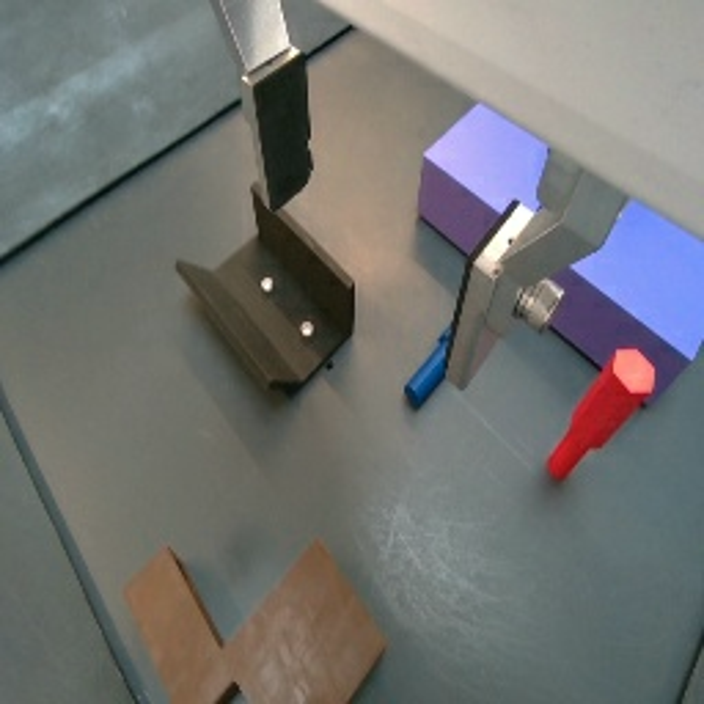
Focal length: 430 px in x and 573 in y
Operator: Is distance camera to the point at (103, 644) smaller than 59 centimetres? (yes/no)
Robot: yes
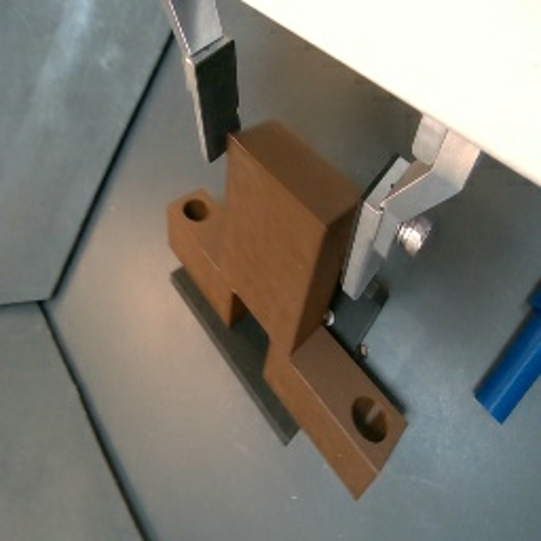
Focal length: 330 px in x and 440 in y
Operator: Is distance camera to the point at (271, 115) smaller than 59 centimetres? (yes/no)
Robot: yes
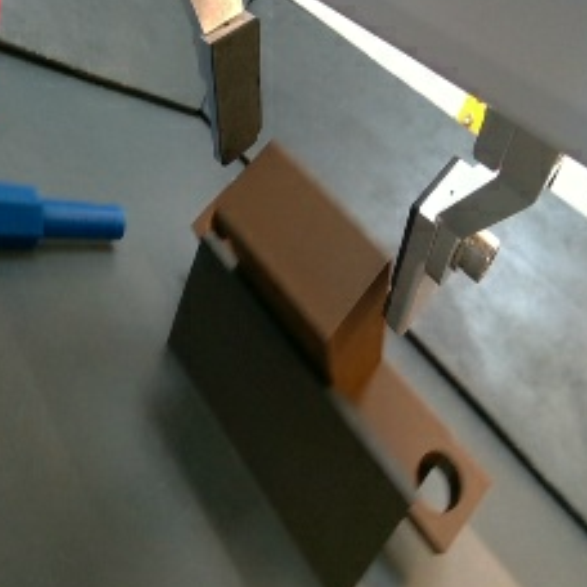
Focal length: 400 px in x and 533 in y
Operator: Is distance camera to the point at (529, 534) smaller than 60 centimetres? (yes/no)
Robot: yes
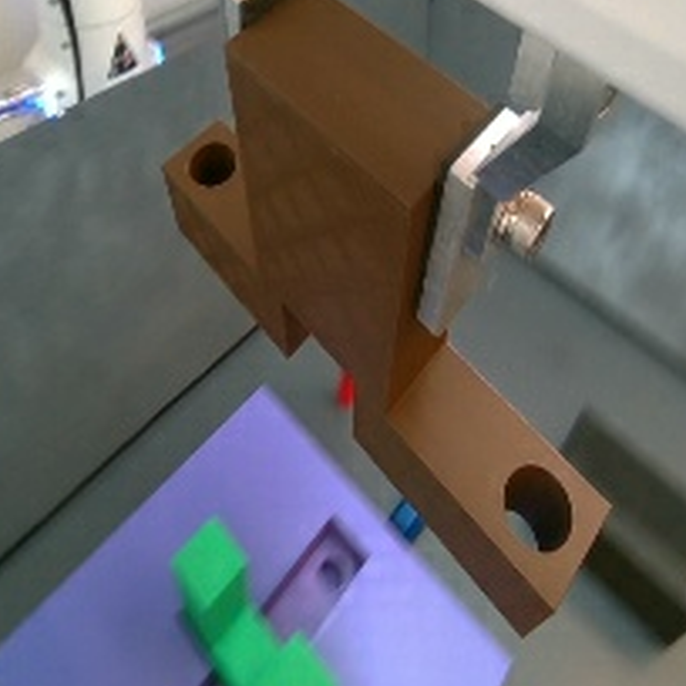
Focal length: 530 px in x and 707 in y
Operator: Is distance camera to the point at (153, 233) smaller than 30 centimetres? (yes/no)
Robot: no
